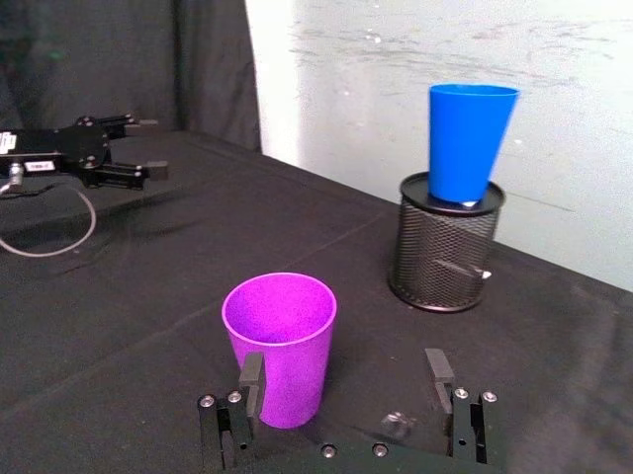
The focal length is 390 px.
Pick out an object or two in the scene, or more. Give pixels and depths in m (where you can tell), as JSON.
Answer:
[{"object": "blue cup", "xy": [470, 138], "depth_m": 0.273}, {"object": "pen holder", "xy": [444, 252], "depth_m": 0.307}, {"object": "purple cup", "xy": [279, 341]}]

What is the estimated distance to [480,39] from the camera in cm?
63.1

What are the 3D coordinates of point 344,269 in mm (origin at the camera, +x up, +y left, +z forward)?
(-32, -29, 394)

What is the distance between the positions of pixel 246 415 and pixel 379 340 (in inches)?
7.42

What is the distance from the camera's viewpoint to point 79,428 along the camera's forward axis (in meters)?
0.24

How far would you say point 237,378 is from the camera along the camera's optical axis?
0.27 meters

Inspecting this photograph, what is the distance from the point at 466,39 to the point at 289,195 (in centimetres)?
40.6

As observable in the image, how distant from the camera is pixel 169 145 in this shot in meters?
0.78

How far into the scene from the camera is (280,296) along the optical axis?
0.25 meters

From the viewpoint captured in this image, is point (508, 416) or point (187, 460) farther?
point (508, 416)

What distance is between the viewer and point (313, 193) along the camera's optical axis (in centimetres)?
56.5

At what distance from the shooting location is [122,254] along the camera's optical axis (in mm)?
421

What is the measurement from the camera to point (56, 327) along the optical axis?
1.050 ft

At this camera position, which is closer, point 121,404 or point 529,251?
point 121,404

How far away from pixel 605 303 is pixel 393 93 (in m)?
0.59

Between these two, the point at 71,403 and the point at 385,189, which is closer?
the point at 71,403

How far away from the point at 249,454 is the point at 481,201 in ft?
0.85

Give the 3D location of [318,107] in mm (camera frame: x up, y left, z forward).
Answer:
(331, -8, 982)
